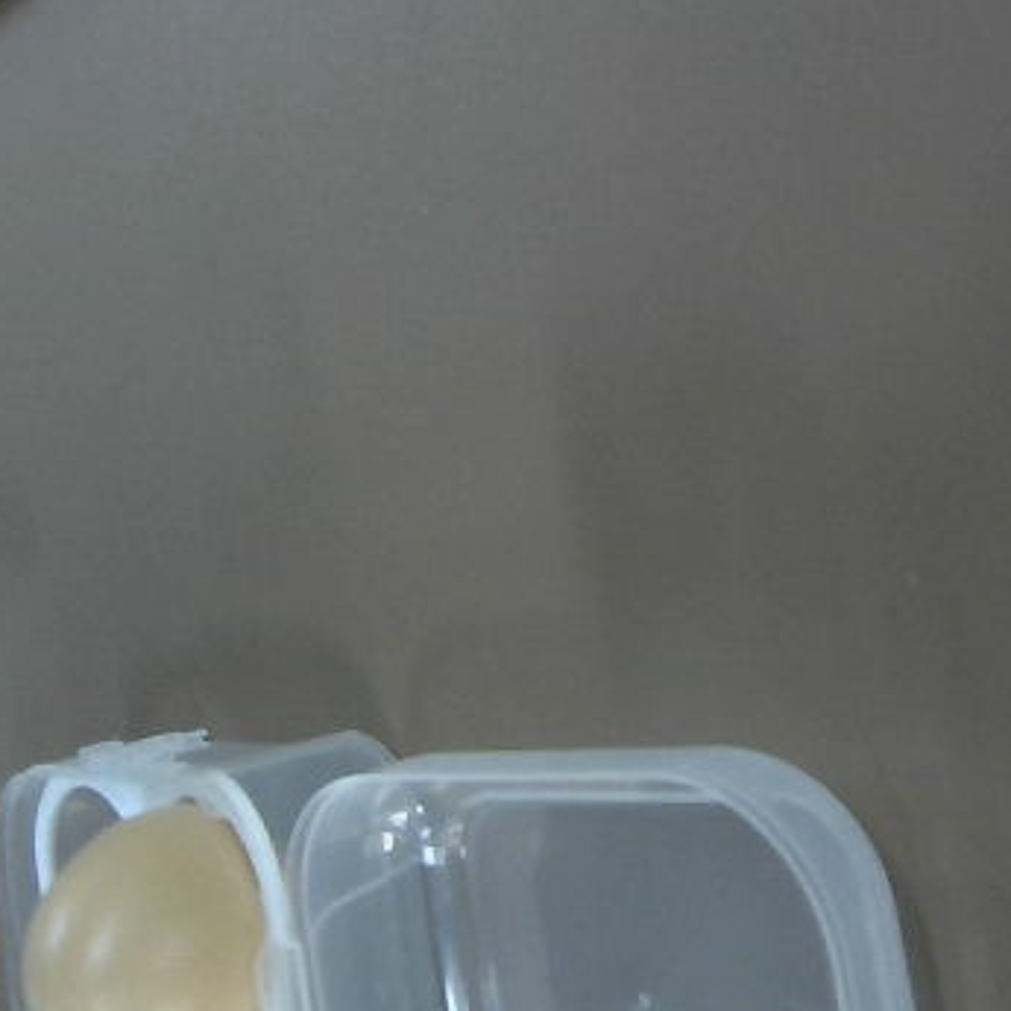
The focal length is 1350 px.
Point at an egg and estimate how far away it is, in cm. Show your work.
Location: (142, 942)
Opposite edges: (30, 924), (262, 924)
Size in the image = 262 − 30 = 232 px
Real size ≈ 3.9 cm
Depth = focal length × real size ÷ size in the image = 1350 × 3.9 ÷ 232 = 22.7 cm
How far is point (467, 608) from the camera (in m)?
0.242
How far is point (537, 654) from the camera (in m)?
0.230
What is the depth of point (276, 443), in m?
0.278
